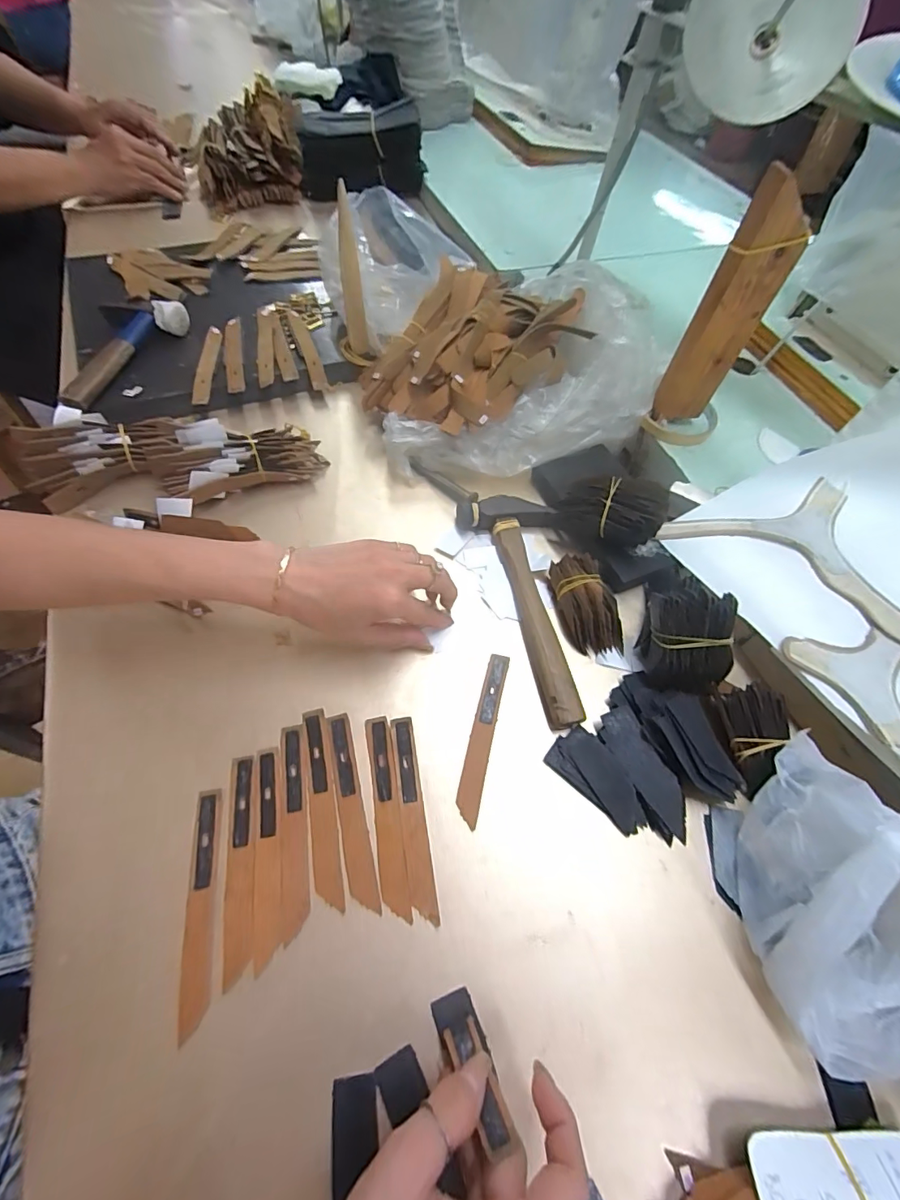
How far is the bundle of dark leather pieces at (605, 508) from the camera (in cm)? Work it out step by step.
Endpoints: (559, 502), (667, 519)
Physical size ≈ 9.6 cm
Size in the image = √((667 - 559)² + (519 - 502)²) = 109 px
Focal length ≈ 470 px
Depth = focal length × physical size / size in the image = 470 × 9.6 / 109 = 41.4 cm
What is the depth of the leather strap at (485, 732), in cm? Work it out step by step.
Endpoints: (498, 654), (464, 820)
Physical size ≈ 12.5 cm
Size in the image = √((498 - 464)² + (820 - 654)²) = 169 px
Depth = focal length × physical size / size in the image = 470 × 12.5 / 169 = 34.8 cm
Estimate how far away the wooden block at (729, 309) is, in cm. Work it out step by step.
Endpoints: (788, 168), (659, 424)
Physical size ≈ 25.0 cm
Size in the image = √((788 - 659)² + (424 - 168)²) = 287 px
Depth = focal length × physical size / size in the image = 470 × 25.0 / 287 = 40.9 cm
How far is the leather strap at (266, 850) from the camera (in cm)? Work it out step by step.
Endpoints: (267, 751), (266, 966)
Physical size ≈ 13.8 cm
Size in the image = √((267 - 266)² + (966 - 751)²) = 215 px
Depth = focal length × physical size / size in the image = 470 × 13.8 / 215 = 30.2 cm
